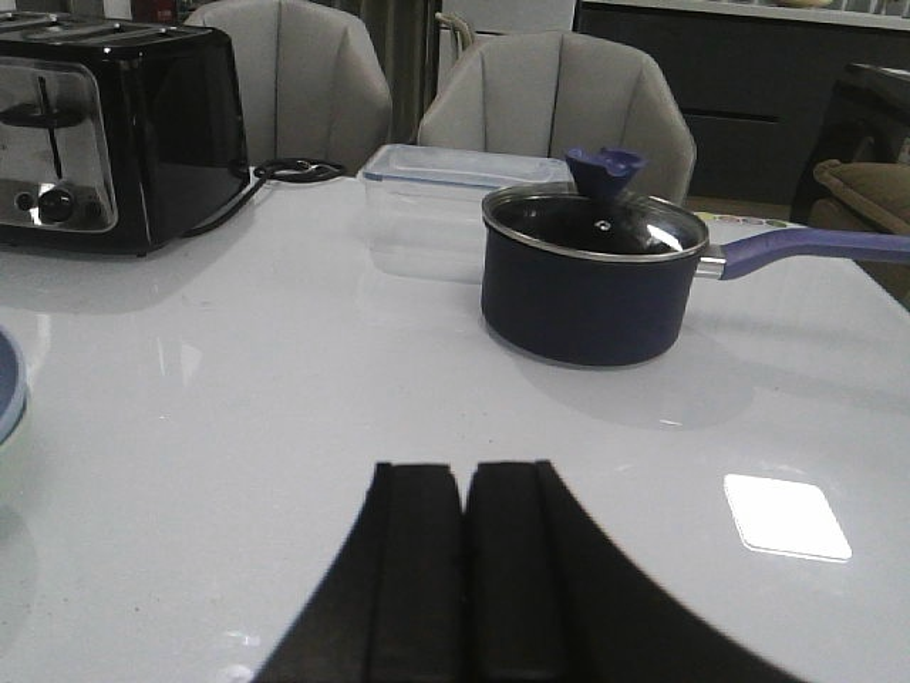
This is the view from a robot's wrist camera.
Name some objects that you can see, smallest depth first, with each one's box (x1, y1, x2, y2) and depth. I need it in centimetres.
- dark blue saucepan: [482, 184, 910, 366]; 48.0 cm
- black toaster: [0, 11, 249, 253]; 57.1 cm
- beige chair: [418, 31, 695, 202]; 136.1 cm
- brown cushion: [813, 159, 910, 235]; 153.7 cm
- beige chair: [186, 0, 391, 174]; 156.2 cm

